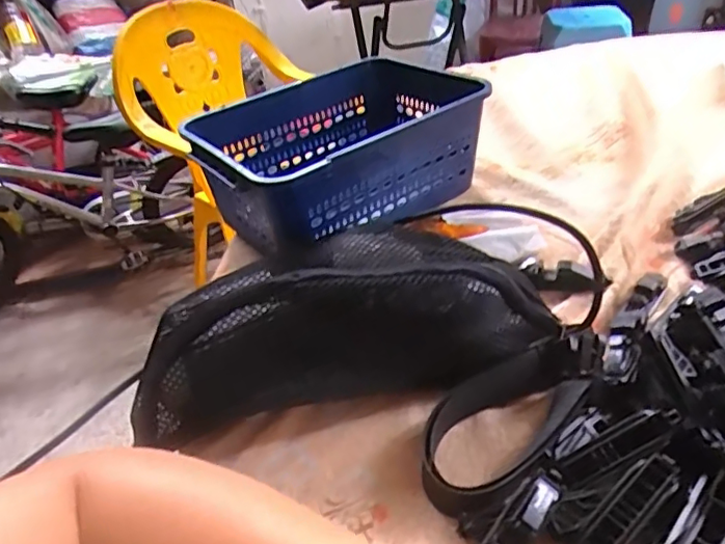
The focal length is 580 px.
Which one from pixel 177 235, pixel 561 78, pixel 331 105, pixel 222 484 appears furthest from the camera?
pixel 177 235

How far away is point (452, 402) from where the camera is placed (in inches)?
13.57

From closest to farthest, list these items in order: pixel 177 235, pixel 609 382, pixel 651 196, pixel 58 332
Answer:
pixel 609 382 → pixel 651 196 → pixel 58 332 → pixel 177 235

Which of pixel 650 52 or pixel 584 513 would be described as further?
pixel 650 52

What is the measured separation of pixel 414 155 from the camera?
51.2 centimetres

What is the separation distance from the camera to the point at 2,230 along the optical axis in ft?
5.334

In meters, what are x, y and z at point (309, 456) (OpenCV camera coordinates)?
(-0.032, 0.109, 0.343)

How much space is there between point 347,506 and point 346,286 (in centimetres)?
12.4

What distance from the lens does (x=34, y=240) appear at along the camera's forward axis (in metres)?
1.816

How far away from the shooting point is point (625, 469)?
29.5 centimetres

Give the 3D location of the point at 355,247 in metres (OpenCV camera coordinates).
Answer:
(-0.005, -0.017, 0.402)

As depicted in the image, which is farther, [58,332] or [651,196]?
[58,332]

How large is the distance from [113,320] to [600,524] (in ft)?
5.584

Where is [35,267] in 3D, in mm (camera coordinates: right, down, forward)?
(-1017, -15, 1799)

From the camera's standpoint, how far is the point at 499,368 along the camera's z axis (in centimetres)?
35.6

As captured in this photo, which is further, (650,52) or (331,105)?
(650,52)

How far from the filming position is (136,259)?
1830 mm

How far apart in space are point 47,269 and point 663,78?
176.6 cm

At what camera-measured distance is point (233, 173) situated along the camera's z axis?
463mm

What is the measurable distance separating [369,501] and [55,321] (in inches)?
68.11

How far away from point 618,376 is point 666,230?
8.51 inches

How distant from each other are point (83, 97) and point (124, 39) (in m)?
0.422

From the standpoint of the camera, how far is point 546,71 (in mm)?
864
